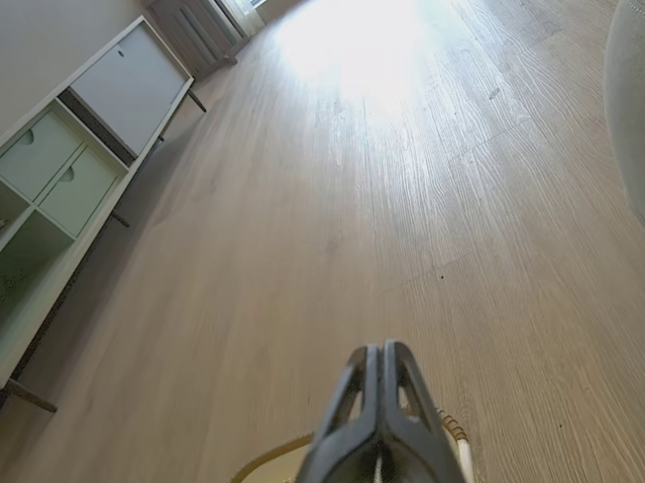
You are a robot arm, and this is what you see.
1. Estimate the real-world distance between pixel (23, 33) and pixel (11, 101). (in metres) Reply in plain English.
Best guess: 0.44 m.
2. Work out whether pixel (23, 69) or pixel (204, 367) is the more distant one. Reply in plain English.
I'd go with pixel (23, 69).
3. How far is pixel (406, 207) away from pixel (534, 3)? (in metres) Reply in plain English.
Roughly 0.78 m.
